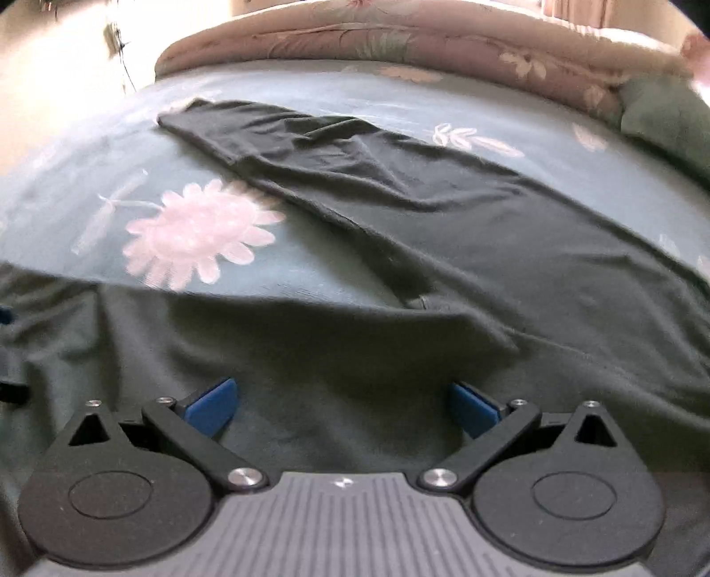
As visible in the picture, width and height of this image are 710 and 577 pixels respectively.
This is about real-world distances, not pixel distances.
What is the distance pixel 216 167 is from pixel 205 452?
320 mm

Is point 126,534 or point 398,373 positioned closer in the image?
point 126,534

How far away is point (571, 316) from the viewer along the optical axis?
16.8 centimetres

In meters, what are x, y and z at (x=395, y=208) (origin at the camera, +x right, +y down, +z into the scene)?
(0.037, -0.074, 0.243)

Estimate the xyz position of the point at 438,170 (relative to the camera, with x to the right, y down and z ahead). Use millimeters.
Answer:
(85, -125, 280)

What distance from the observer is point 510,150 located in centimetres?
32.2

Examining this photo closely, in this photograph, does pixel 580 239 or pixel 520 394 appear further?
pixel 580 239

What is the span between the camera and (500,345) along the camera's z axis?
0.510 feet

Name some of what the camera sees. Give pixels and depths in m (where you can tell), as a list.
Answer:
- garment [443, 248]: 0.210 m
- rolled floral quilt [399, 40]: 0.629 m
- green pillow [666, 116]

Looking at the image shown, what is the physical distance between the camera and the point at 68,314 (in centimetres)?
18.1

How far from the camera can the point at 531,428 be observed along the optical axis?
0.07 m

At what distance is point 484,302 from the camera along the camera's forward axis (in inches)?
6.96

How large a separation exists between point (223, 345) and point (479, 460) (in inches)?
5.40

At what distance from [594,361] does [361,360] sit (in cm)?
13.4

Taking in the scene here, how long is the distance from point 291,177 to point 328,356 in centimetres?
18.9

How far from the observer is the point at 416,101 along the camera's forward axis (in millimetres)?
434

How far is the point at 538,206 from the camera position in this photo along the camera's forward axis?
243 mm

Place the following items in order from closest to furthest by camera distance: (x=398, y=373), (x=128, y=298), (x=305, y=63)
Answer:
(x=398, y=373) < (x=128, y=298) < (x=305, y=63)
